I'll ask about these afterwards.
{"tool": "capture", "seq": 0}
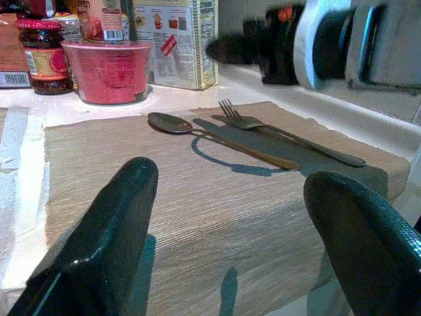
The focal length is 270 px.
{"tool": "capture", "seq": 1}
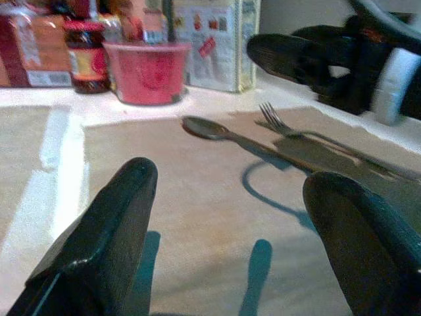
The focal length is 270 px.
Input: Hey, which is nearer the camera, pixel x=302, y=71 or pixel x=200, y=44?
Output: Pixel x=302, y=71 is closer.
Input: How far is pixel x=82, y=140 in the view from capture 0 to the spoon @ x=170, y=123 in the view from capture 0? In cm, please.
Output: Close to 9.9 cm.
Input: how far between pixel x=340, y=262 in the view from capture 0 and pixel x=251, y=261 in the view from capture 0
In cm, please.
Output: roughly 15.1 cm
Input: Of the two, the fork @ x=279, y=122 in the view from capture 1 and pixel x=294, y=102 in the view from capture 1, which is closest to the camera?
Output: The closer one is the fork @ x=279, y=122 in the view from capture 1.
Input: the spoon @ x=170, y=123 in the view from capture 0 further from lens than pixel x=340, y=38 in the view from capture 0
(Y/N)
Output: Y
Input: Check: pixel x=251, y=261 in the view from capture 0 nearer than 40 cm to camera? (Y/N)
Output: Y
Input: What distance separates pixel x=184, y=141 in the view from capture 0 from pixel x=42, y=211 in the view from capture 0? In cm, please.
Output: approx 15.2 cm
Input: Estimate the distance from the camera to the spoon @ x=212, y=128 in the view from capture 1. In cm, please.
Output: Close to 31.2 cm.
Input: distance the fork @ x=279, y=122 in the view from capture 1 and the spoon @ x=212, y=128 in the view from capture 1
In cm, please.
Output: Close to 9.6 cm.
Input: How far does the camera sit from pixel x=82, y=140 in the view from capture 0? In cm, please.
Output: 28.5 cm.
